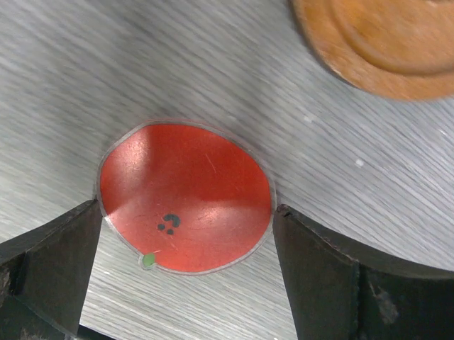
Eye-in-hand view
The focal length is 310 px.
Need depth of the red coaster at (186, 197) from the camera. Report lengths in cm. Answer in a sentence.
From the viewpoint of this photo, the red coaster is 14.4 centimetres away.

